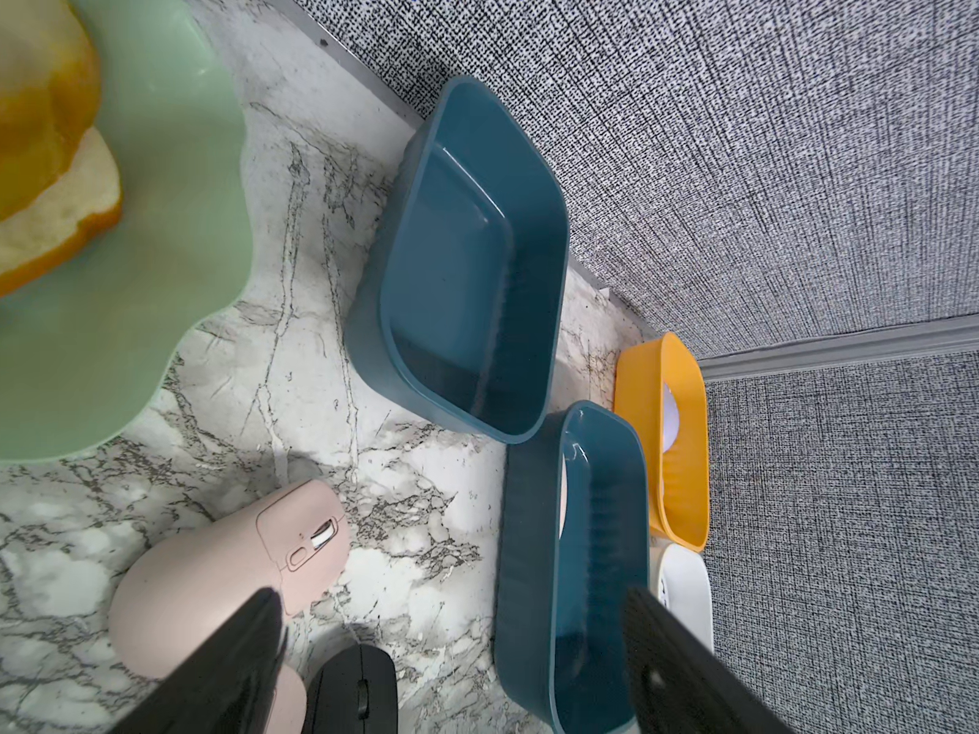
[request] Please report the up or down distance, in the wrist camera image, between the gripper's pointing line and the green plate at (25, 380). (Unit: cm) Round it. Write numbers in words.
[reply] Two centimetres up
[request] Measure the sideways offset of the pink mouse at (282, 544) from the jaws. (Unit: cm) Round it. Write numbers in words.
[reply] Eight centimetres to the left
[request] does the gripper need to shift right to line up with the green plate
True or false?
[reply] False
